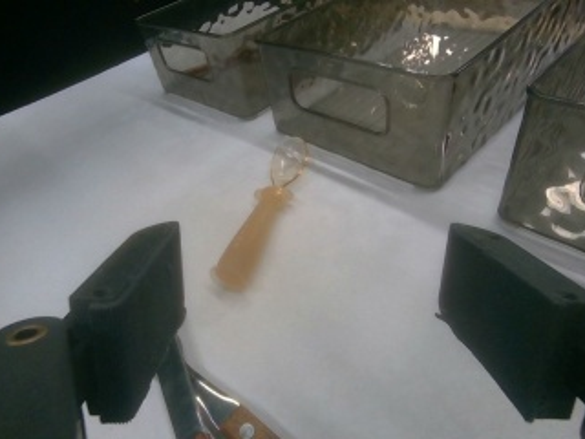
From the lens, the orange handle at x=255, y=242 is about 23.4 centimeters away.
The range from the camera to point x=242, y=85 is 33.6 centimeters.
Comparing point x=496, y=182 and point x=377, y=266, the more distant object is point x=496, y=182.
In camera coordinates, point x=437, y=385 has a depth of 17.0 centimeters.
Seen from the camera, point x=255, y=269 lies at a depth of 22.9 centimeters.
